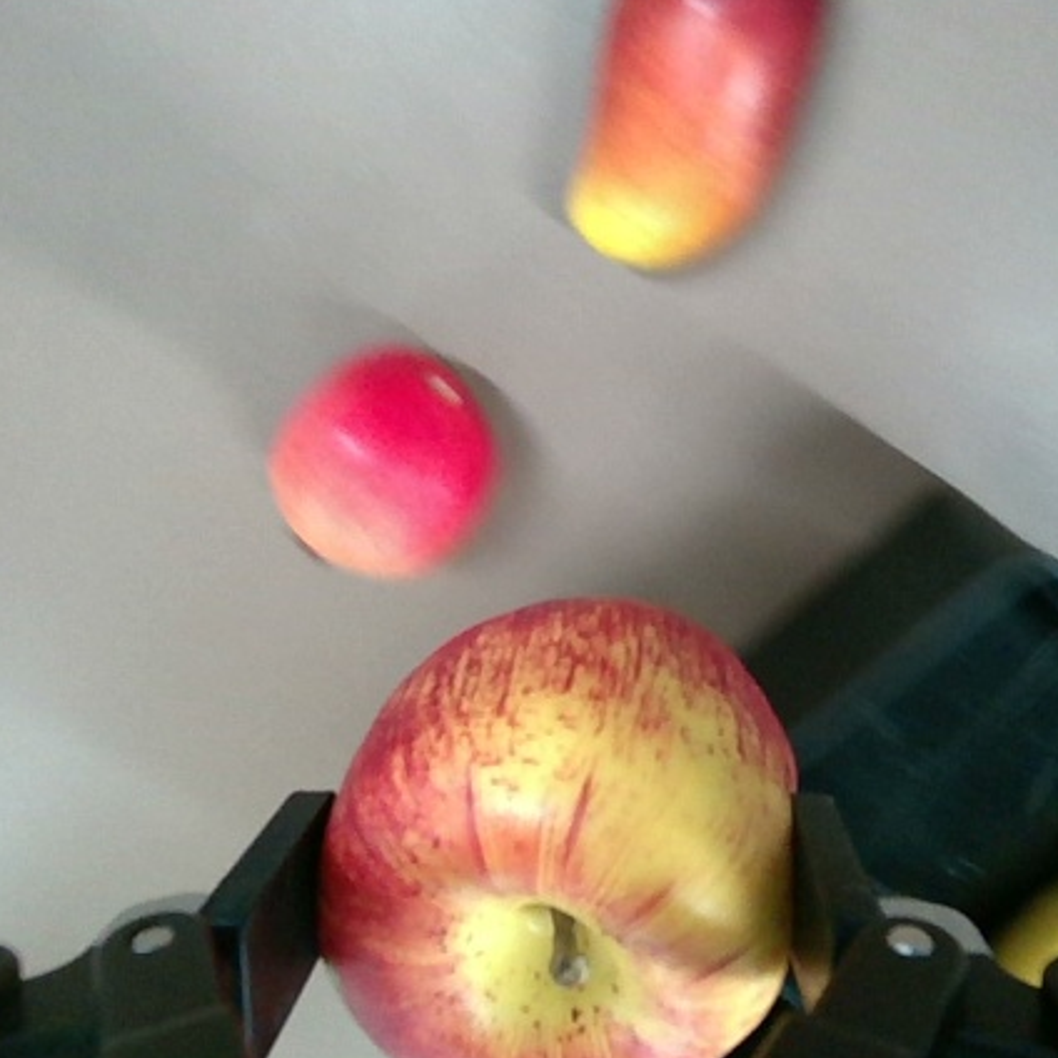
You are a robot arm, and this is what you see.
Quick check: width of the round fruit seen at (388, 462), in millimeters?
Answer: 78 mm
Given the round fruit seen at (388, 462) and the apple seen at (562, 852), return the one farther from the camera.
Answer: The round fruit
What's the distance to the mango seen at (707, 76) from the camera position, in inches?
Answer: 11 in
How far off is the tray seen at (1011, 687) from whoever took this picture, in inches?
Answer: 16 in
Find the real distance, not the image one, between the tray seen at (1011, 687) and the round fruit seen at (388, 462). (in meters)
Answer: 0.28 m
